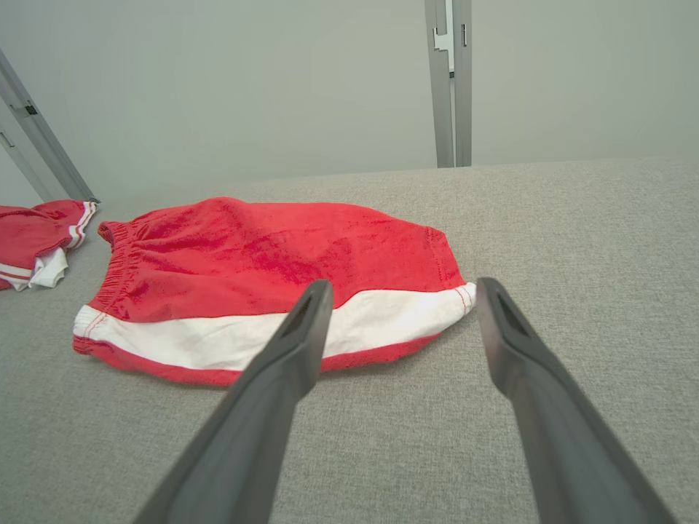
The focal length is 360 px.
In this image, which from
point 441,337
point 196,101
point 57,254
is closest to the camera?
point 441,337

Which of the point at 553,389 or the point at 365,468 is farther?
the point at 365,468

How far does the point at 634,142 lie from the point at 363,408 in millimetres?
764

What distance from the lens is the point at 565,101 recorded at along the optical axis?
0.631 meters

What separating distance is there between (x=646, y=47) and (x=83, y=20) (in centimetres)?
109.8

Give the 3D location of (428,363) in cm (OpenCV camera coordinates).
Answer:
(5.0, 6.5, 22.5)

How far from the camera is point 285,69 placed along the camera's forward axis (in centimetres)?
73.6

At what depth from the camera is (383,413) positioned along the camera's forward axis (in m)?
0.209

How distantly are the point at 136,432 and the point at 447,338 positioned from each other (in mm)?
211

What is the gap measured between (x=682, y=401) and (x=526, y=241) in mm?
157

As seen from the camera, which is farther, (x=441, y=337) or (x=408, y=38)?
(x=408, y=38)

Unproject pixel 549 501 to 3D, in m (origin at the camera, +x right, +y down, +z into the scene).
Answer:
(0.035, 0.042, 0.058)

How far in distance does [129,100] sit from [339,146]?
19.71 inches

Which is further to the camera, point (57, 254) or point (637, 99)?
point (637, 99)

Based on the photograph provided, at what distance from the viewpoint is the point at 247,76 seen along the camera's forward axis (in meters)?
0.764

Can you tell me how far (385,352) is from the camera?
0.217 meters

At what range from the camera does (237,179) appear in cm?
92.5

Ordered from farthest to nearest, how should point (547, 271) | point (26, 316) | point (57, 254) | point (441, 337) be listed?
point (57, 254), point (26, 316), point (547, 271), point (441, 337)

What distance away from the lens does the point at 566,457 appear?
5.8 centimetres

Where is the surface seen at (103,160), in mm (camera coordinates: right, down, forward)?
(-638, -265, 993)

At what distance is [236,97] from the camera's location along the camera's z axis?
797mm

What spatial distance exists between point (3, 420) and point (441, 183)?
0.448 m

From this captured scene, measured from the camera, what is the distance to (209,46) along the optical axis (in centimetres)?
74.9
